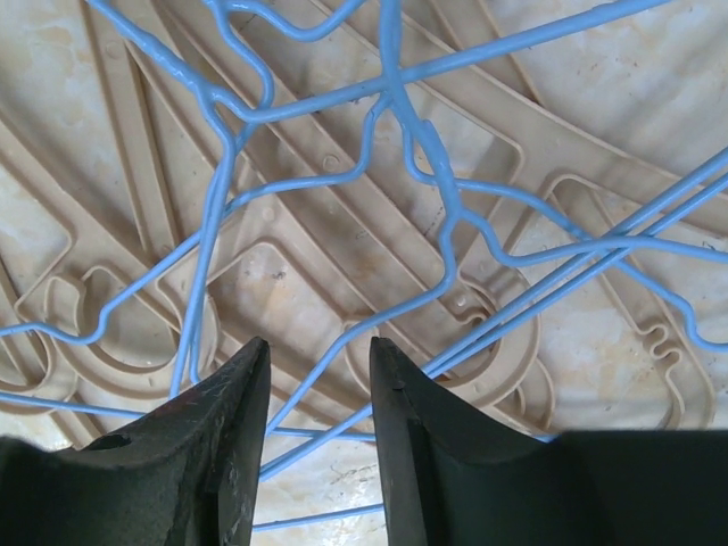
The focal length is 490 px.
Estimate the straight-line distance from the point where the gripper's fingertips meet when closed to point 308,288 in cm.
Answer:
7.8

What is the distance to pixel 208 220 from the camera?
0.19m

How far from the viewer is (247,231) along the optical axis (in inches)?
8.45

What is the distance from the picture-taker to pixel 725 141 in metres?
0.19

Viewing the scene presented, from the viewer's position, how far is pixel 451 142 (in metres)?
0.20

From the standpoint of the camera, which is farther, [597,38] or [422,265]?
[422,265]

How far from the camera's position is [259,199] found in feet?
0.68

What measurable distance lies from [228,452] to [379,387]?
0.05 m

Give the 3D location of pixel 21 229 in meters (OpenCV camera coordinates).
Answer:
(-0.162, -0.021, 0.221)

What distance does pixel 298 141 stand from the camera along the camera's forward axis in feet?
0.66

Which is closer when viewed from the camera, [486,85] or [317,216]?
[486,85]

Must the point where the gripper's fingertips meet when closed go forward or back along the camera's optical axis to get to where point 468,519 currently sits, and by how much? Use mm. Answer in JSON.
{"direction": "back", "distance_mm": 92}

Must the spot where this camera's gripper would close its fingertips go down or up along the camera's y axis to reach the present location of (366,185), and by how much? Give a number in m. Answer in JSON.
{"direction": "up", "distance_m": 0.058}

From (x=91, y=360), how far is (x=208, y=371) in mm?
55

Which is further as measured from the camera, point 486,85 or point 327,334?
point 327,334

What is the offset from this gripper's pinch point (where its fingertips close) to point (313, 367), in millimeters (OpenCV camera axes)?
(-12, 24, 89)

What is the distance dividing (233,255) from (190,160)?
1.75 inches

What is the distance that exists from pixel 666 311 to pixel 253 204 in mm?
183

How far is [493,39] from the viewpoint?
18.2cm

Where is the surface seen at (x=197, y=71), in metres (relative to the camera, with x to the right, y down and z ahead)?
(-0.065, -0.078, 0.186)

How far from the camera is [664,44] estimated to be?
0.18 m

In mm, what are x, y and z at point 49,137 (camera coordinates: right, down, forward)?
(-137, -59, 204)

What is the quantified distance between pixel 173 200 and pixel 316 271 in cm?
7.0

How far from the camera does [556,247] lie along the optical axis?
8.15 inches

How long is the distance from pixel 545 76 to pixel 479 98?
0.03 metres
